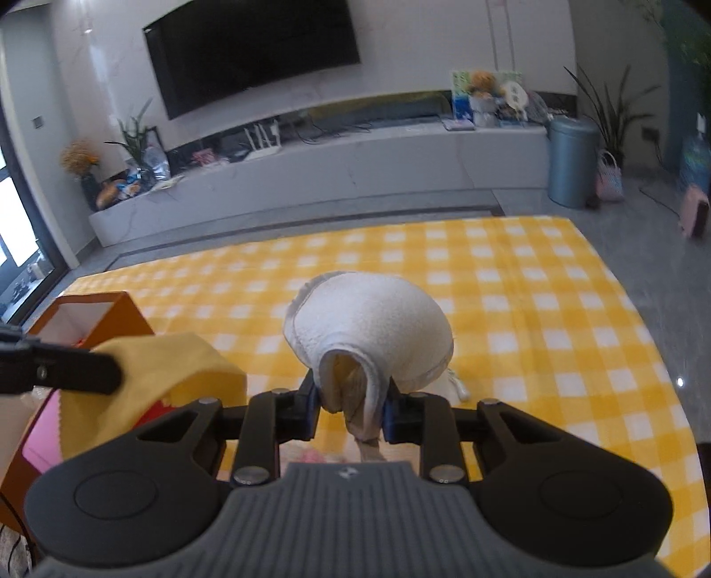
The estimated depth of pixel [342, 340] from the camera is 112 millimetres.
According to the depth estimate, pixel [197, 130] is 1745 millimetres from the camera.
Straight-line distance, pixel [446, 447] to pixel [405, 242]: 425 millimetres.
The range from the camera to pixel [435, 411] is 91 millimetres.
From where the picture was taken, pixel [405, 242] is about 474 millimetres away.
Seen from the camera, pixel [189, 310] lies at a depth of 449 millimetres.
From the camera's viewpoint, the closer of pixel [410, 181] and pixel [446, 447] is pixel [446, 447].
